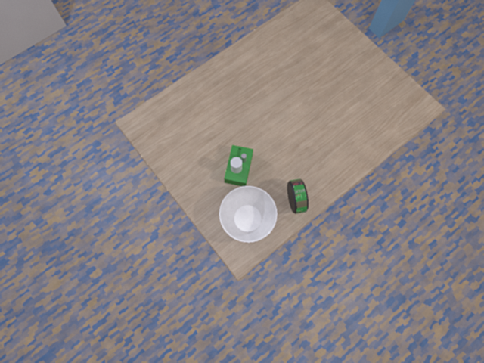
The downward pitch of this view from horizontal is 71°.
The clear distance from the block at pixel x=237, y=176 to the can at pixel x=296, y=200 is 10 cm.
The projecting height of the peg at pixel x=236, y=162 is 4 cm.
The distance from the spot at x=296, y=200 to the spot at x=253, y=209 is 12 cm.
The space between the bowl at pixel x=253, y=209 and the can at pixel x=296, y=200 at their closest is 4 cm.
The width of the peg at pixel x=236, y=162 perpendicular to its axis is 3 cm.
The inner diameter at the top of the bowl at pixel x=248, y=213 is 14 cm.
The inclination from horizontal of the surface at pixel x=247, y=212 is 0°.
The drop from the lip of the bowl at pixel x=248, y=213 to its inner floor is 5 cm.
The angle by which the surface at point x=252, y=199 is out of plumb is 39°.
